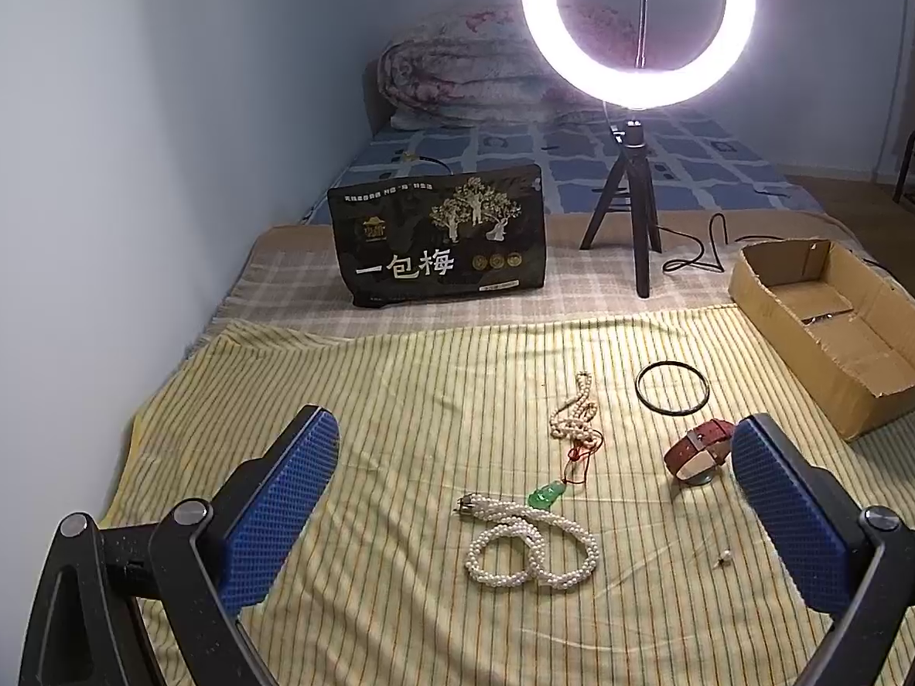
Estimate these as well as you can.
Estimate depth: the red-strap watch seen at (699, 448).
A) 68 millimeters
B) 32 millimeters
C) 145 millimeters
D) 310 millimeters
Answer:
D) 310 millimeters
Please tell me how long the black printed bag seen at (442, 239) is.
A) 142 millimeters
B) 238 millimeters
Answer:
B) 238 millimeters
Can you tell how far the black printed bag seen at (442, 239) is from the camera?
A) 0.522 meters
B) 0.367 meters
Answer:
A) 0.522 meters
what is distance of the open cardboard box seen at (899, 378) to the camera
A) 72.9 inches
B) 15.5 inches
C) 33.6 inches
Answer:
B) 15.5 inches
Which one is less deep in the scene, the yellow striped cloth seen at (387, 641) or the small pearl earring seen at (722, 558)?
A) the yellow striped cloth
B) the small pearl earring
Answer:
A) the yellow striped cloth
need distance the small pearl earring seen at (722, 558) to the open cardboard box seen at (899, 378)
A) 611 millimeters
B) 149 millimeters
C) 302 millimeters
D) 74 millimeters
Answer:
C) 302 millimeters
